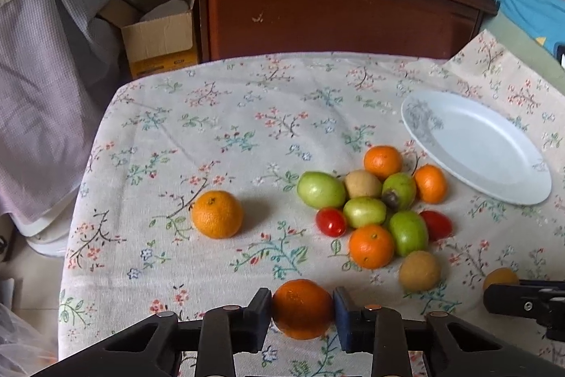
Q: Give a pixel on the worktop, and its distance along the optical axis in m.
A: (231, 111), 0.304 m
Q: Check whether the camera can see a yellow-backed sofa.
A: no
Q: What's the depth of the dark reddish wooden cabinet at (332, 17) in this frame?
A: 0.350 m
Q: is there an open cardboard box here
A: yes
